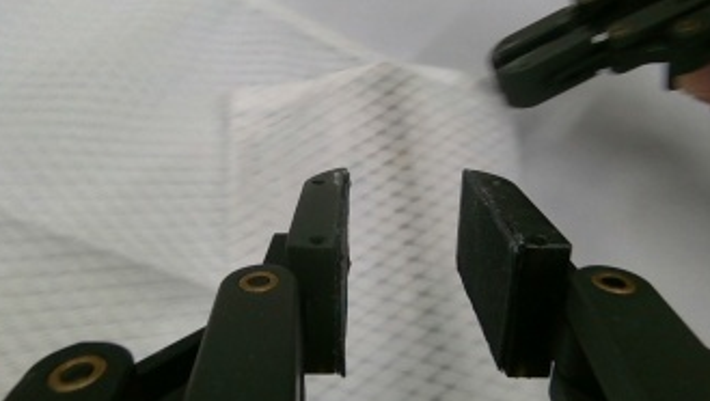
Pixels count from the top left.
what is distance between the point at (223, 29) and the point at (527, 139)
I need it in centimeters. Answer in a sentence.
My estimate is 16.9 cm.
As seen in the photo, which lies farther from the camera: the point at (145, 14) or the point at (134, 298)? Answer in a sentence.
I think the point at (145, 14).
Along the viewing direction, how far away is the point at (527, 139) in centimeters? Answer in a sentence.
It's roughly 25.7 cm from the lens.
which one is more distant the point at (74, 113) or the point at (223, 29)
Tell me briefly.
Looks like the point at (223, 29).
